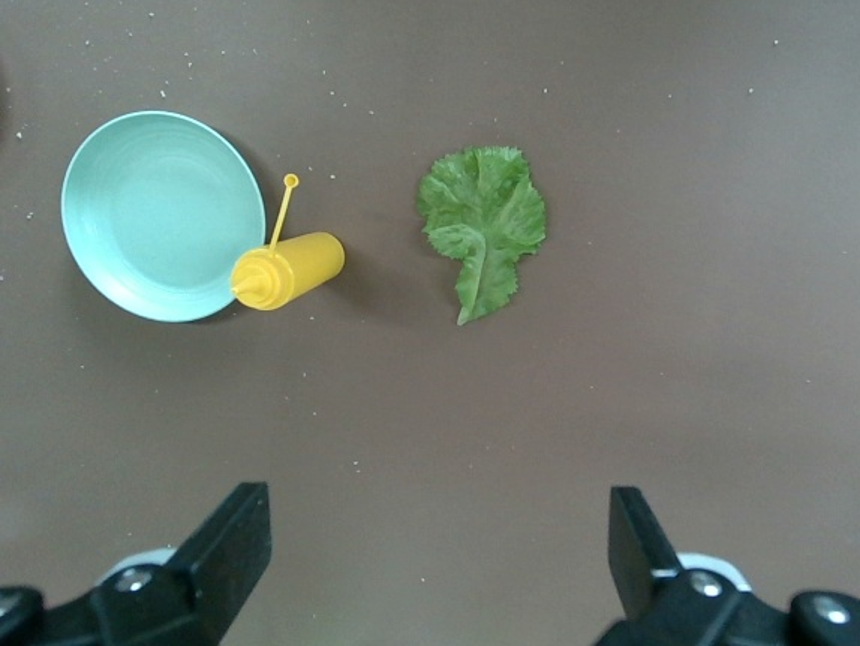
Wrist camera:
**Question:** Which way along the image's horizontal axis does the crinkled green lettuce leaf need to go to meet the yellow squeeze bottle? Reply with left or right.
**Answer:** left

**Question:** Left or right: which way does the yellow squeeze bottle travel to reach the mint-green plate at pixel [150, 210] in this shot?
**Answer:** left

**Question:** Is the crinkled green lettuce leaf wider than what fits between fingers that open to 0.06 m? Return a boolean.
**Answer:** true

